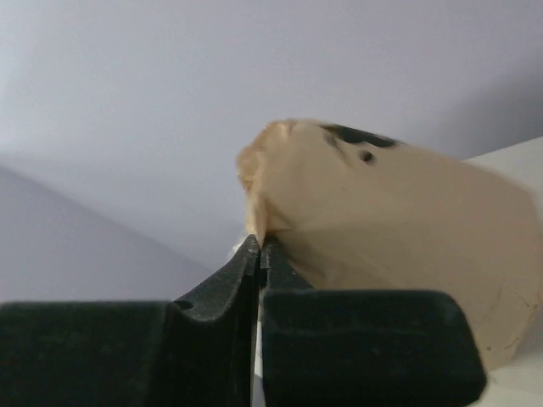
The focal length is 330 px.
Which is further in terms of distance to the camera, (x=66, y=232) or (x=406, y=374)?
(x=66, y=232)

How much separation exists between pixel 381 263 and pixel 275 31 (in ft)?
0.73

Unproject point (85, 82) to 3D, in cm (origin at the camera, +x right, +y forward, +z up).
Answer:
(-24.4, 41.8, 15.0)

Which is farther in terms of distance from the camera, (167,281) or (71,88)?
(167,281)

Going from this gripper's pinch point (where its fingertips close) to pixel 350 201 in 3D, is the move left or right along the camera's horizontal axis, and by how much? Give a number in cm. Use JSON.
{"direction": "right", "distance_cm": 3.3}

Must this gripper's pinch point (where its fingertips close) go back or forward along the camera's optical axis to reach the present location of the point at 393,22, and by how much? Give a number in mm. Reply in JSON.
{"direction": "forward", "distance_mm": 94}

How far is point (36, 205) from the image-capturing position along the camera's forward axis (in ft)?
2.37

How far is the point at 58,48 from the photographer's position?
0.39 m

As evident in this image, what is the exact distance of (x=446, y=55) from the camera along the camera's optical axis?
0.819 ft

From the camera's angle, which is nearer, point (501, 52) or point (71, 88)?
point (501, 52)

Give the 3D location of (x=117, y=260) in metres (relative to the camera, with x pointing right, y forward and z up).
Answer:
(-0.382, 0.789, -0.142)

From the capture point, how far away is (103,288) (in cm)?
76.2

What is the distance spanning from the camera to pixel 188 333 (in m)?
0.04

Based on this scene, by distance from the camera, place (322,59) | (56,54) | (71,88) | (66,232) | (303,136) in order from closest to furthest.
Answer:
(303,136) → (322,59) → (56,54) → (71,88) → (66,232)

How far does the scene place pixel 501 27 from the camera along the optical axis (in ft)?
0.73

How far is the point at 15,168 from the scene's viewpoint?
716 mm

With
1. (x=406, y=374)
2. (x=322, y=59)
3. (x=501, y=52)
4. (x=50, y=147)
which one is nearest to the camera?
(x=406, y=374)

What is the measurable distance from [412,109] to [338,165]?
191 mm

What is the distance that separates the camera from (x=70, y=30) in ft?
1.17

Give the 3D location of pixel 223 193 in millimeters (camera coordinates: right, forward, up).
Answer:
(-87, 537, 12)

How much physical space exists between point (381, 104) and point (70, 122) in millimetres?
459

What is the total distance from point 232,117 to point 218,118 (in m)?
0.02

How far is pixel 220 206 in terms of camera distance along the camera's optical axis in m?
0.58

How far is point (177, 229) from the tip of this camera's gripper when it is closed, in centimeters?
63.8

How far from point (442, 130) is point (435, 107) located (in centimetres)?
2.5

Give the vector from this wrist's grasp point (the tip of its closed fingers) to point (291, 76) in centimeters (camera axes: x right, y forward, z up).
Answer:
(1.6, 15.7, 13.1)
